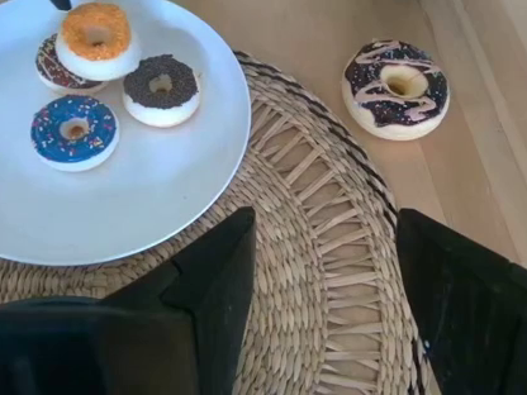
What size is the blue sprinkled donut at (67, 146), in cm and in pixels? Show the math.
Actual span ≈ 4.7 cm
Endpoints: (33, 142), (114, 115)
Apparent span = sqrt((114 - 33)^2 + (142 - 115)^2) = 85 px
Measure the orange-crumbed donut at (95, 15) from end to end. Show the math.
Actual span ≈ 3.9 cm
Endpoints: (61, 31), (129, 31)
Apparent span = 129 - 61 = 68 px
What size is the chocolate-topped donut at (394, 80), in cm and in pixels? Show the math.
Actual span ≈ 7.9 cm
Endpoints: (343, 90), (447, 90)
Apparent span = 447 - 343 = 104 px
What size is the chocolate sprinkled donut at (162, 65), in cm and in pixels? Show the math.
Actual span ≈ 4.5 cm
Endpoints: (124, 91), (193, 74)
Apparent span = sqrt((193 - 124)^2 + (91 - 74)^2) = 71 px
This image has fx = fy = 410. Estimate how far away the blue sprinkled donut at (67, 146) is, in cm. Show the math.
Distance = focal length * actual span / apparent span = 410 * 4.7 / 85 = 22.7 cm
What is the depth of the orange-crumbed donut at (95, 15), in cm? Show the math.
Distance = focal length * actual span / apparent span = 410 * 3.9 / 68 = 23.5 cm
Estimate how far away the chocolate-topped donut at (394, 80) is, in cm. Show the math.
Distance = focal length * actual span / apparent span = 410 * 7.9 / 104 = 31.1 cm
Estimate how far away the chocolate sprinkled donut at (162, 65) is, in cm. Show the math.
Distance = focal length * actual span / apparent span = 410 * 4.5 / 71 = 26.0 cm
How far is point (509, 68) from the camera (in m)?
0.370
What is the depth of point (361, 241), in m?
0.274
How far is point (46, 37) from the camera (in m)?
0.282
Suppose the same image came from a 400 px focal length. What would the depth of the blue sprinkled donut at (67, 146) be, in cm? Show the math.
Distance = focal length * actual span / apparent span = 400 * 4.7 / 85 = 22.1 cm
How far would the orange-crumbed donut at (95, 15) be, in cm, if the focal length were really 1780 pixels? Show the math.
Distance = focal length * actual span / apparent span = 1780 * 3.9 / 68 = 102.1 cm
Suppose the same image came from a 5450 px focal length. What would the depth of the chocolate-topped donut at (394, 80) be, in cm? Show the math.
Distance = focal length * actual span / apparent span = 5450 * 7.9 / 104 = 414.0 cm
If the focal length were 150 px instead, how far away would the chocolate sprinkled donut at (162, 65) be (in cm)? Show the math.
Distance = focal length * actual span / apparent span = 150 * 4.5 / 71 = 9.5 cm
